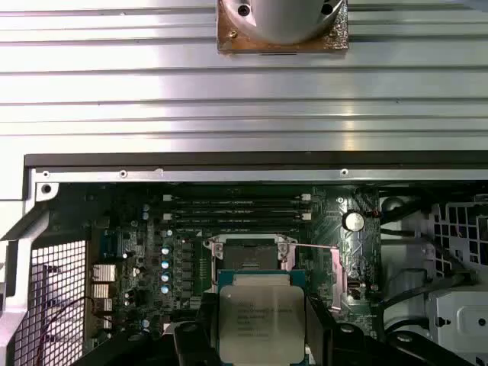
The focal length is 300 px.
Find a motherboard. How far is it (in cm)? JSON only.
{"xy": [166, 242], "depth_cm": 33.2}
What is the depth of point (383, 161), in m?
0.18
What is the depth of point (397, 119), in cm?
36.2
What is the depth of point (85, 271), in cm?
29.6
